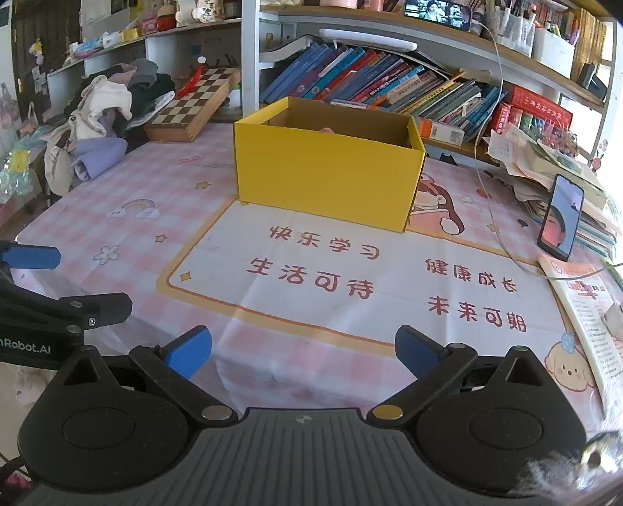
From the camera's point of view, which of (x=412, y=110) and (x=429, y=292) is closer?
(x=429, y=292)

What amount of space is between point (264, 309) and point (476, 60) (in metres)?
0.862

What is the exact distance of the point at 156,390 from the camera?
62 mm

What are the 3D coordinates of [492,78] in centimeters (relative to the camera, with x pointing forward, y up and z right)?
(55.8, 50.4, 53.3)

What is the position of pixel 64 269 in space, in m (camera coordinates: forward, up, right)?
(0.288, -0.014, -0.311)

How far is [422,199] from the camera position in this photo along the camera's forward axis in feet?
1.481

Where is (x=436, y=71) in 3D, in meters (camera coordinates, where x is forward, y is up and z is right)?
(0.542, 0.456, 0.328)

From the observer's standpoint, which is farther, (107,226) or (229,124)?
(229,124)

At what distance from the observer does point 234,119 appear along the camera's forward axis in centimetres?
77.4

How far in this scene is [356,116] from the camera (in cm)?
47.3

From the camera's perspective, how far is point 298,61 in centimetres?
63.8

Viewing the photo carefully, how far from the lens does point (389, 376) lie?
0.222 metres

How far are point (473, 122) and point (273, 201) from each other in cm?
58.8

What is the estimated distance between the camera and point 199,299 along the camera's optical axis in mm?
274

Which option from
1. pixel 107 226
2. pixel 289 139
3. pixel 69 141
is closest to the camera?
pixel 289 139

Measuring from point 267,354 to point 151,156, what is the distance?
0.524 m

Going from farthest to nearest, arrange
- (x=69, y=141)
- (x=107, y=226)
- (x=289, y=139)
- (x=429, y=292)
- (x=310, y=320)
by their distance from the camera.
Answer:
1. (x=69, y=141)
2. (x=107, y=226)
3. (x=289, y=139)
4. (x=429, y=292)
5. (x=310, y=320)

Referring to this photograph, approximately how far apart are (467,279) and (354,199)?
17.3 centimetres

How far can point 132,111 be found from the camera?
1.860 ft

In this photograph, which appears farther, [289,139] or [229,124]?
[229,124]

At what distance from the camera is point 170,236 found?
0.346m

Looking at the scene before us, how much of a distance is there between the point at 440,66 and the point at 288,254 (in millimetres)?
648

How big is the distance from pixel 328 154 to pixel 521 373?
12.13 inches
